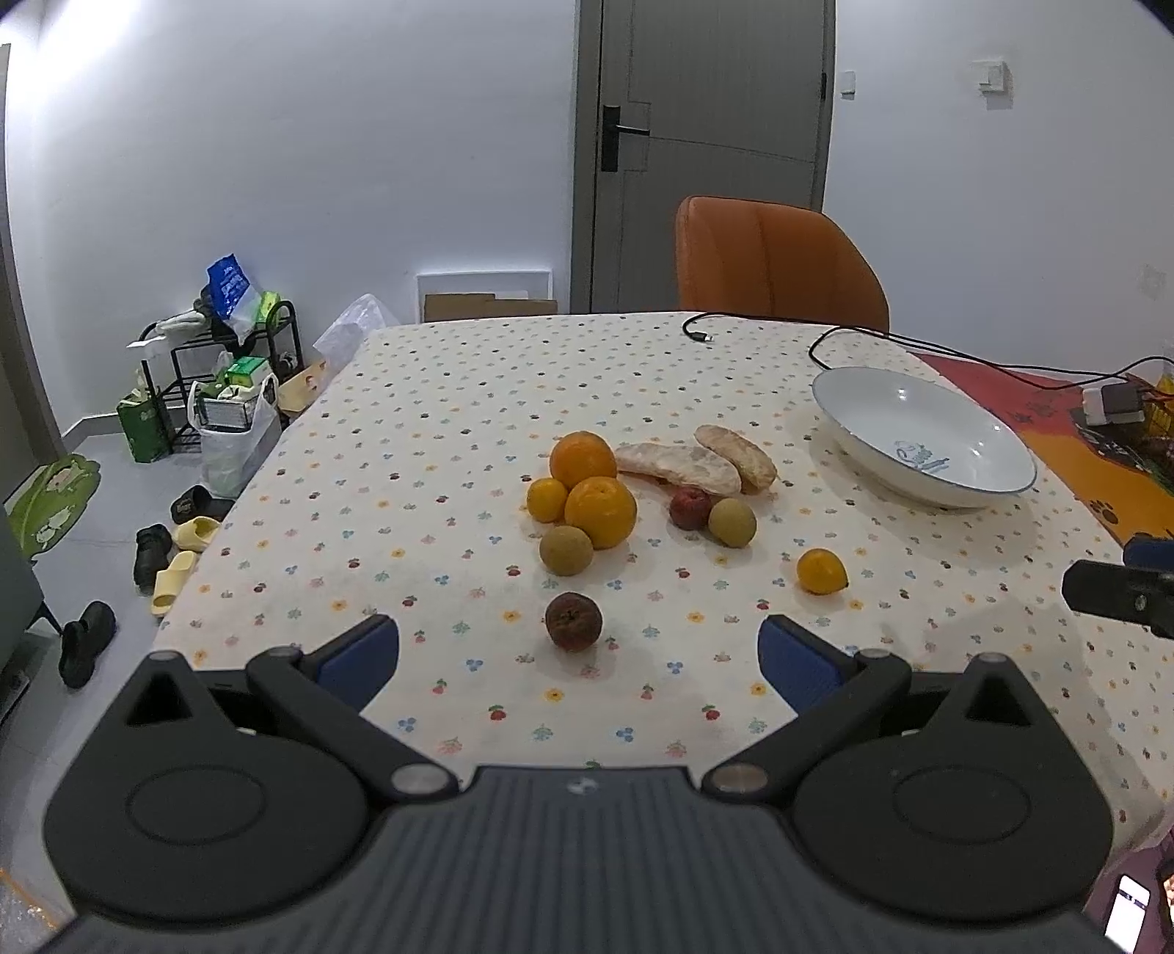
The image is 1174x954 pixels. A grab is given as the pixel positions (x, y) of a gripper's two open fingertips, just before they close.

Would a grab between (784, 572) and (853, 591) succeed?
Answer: Yes

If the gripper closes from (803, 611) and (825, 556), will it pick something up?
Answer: Yes

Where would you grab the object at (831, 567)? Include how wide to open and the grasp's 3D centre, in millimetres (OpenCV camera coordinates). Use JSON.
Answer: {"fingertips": [[756, 565], [879, 598]], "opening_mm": 74, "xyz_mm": [130, 51, 279]}

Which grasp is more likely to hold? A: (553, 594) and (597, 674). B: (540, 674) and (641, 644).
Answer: A

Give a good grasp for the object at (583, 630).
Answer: [[500, 623], [648, 643]]

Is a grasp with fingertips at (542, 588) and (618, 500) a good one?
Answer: Yes

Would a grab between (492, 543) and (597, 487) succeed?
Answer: No

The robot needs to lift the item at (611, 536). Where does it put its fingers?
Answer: [[523, 542], [652, 525]]

